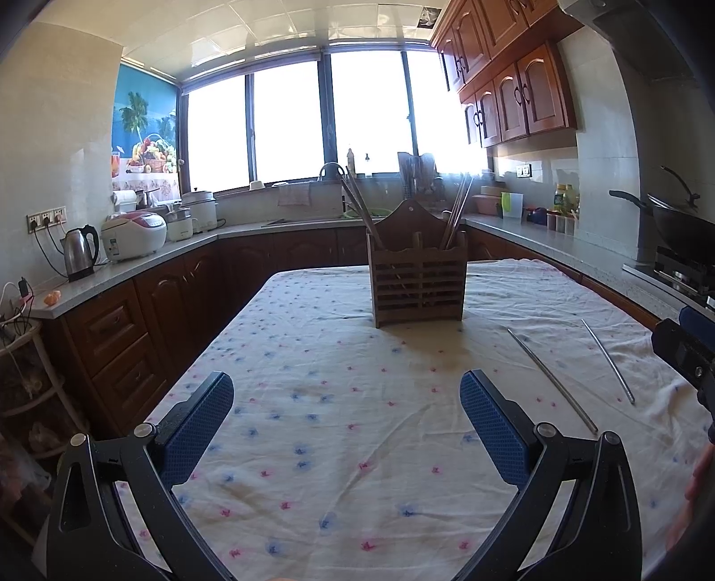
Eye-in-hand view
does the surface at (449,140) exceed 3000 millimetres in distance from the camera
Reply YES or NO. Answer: NO
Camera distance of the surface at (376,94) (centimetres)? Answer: 177.5 centimetres
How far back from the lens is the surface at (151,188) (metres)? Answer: 1.616 metres
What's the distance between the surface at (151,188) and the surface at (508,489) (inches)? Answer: 93.3 inches
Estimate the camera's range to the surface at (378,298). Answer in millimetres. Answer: 399 millimetres
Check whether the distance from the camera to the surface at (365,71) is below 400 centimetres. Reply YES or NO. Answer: YES
